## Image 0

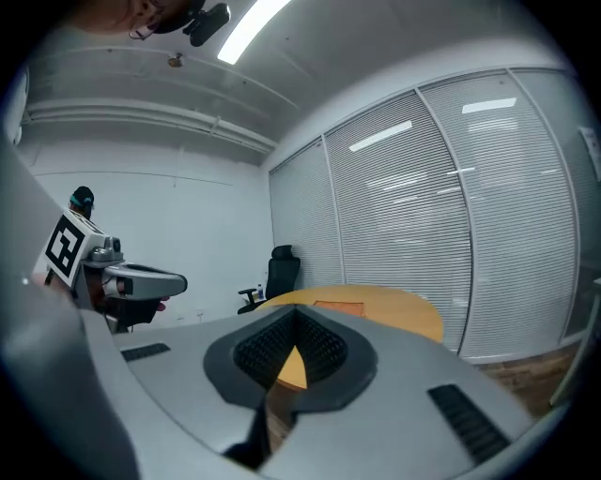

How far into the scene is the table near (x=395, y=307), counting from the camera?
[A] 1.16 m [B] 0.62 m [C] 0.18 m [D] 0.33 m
B
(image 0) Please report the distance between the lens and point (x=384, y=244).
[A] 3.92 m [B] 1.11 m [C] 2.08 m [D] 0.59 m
B
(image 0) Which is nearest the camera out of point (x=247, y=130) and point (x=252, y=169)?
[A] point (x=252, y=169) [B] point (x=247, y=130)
B
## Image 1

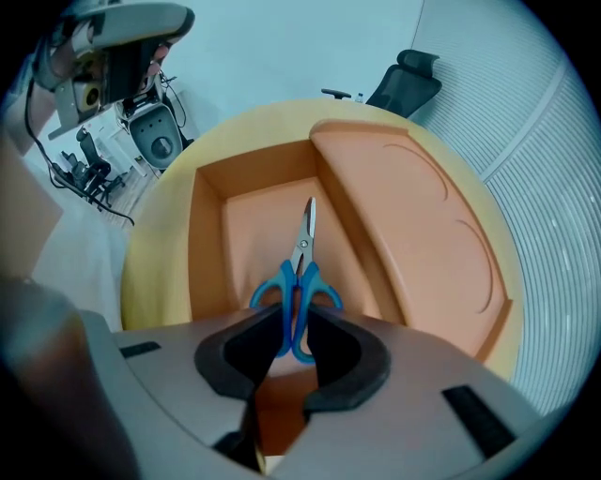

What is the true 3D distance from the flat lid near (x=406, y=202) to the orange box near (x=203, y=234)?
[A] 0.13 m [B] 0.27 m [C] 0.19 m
C
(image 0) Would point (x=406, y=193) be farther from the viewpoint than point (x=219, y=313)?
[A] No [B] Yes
A
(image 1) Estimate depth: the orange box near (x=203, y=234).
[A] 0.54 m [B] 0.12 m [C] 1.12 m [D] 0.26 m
B
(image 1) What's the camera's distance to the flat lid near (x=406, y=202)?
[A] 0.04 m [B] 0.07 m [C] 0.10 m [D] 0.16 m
C
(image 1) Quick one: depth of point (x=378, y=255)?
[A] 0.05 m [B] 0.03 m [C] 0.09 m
C
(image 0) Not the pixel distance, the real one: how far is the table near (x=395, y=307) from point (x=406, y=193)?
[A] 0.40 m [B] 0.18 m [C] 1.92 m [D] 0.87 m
D
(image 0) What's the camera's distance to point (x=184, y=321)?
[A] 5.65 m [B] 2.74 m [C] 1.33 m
C
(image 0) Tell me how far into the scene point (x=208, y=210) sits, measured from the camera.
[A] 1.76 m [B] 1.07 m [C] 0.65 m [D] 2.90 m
A
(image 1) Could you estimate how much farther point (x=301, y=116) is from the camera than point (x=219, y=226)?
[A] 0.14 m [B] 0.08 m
A
